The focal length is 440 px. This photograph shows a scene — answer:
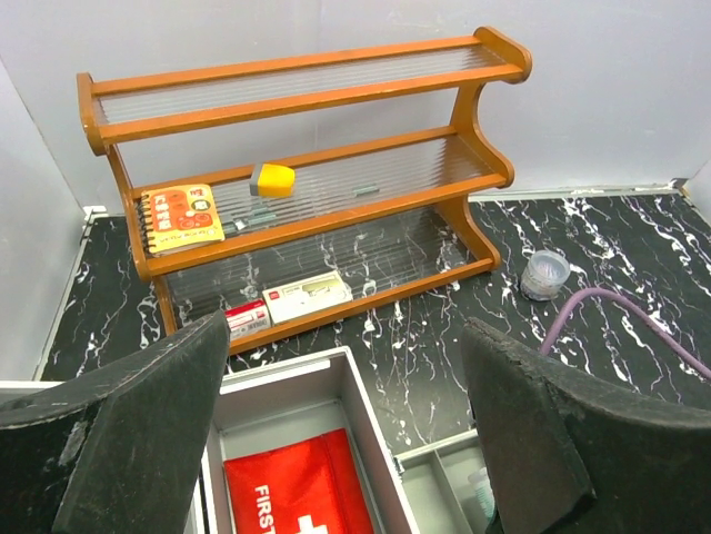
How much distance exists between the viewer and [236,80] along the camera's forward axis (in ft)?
1.52

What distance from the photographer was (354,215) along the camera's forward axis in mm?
527

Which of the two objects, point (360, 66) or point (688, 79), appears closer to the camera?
point (360, 66)

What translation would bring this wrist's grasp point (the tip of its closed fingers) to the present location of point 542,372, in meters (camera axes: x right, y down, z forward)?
(0.043, 0.003, -0.057)

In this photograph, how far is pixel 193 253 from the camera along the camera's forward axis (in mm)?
472

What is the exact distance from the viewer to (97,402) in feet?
0.24

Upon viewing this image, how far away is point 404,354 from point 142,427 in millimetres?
519

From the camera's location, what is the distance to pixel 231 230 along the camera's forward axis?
1.637 ft

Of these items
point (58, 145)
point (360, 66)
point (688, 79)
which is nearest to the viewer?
point (360, 66)

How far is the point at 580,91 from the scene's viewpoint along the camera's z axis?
2.340 ft

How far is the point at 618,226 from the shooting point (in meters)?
0.79

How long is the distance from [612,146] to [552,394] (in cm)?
89.3

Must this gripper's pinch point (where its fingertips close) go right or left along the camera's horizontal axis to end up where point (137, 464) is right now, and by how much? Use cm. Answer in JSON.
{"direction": "left", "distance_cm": 4.1}

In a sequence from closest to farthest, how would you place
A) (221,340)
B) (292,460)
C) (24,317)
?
(221,340) → (292,460) → (24,317)

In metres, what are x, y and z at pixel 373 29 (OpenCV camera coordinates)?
(0.037, -0.331, 0.596)

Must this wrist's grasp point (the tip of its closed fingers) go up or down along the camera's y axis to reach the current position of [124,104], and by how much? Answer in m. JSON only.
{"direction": "up", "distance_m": 0.182}

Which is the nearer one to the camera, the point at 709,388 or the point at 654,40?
the point at 709,388

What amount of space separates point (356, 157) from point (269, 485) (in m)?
0.43

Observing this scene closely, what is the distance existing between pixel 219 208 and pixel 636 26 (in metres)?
0.67

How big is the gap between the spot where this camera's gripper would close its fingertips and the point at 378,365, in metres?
0.44

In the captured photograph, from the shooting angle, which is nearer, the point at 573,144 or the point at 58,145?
the point at 58,145

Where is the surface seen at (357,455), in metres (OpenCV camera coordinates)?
(0.011, 0.204, 0.478)

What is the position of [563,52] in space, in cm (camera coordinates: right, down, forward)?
(33.2, -33.3, 66.0)

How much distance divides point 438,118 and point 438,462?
516 mm

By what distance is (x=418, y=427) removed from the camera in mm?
522

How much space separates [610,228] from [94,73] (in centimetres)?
86.1

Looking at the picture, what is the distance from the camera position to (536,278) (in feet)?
2.10
